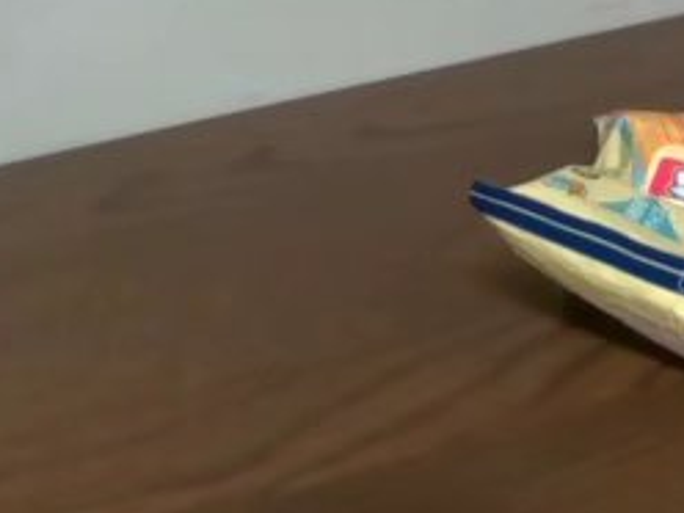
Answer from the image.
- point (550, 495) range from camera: 12.5 inches
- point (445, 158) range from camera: 21.0 inches
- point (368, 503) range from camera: 12.7 inches
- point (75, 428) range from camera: 14.6 inches
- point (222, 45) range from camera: 23.6 inches
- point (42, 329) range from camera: 17.0 inches
